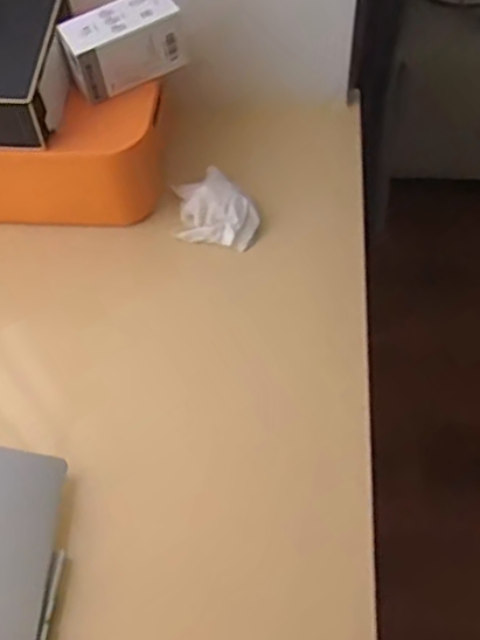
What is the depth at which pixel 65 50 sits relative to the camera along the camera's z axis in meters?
0.838

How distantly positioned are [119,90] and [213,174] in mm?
167

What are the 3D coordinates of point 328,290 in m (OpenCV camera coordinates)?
(0.157, -0.054, 1.303)

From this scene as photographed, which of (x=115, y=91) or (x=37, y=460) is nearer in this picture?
(x=37, y=460)

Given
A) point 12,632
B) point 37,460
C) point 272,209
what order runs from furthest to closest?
point 272,209, point 37,460, point 12,632

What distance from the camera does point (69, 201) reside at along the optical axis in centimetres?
88.7

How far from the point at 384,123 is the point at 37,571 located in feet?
3.285

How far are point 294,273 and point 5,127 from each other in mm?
633

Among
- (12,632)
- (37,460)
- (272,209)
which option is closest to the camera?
(12,632)

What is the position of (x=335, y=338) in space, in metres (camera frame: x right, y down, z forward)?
(0.171, 0.032, 1.318)

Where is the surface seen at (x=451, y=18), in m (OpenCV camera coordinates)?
(0.377, -0.543, 1.312)

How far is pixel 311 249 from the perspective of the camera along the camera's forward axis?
1294mm

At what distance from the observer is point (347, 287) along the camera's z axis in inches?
50.88

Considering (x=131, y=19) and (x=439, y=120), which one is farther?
(x=439, y=120)

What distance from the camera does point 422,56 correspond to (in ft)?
4.402

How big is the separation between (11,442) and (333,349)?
2.129ft

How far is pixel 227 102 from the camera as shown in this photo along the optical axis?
4.217 feet

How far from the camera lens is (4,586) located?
2.285ft

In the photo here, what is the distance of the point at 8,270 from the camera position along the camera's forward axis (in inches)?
46.67

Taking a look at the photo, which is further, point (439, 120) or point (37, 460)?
point (439, 120)

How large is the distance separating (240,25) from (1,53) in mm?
540

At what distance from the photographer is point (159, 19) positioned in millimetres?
818

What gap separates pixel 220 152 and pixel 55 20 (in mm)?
495
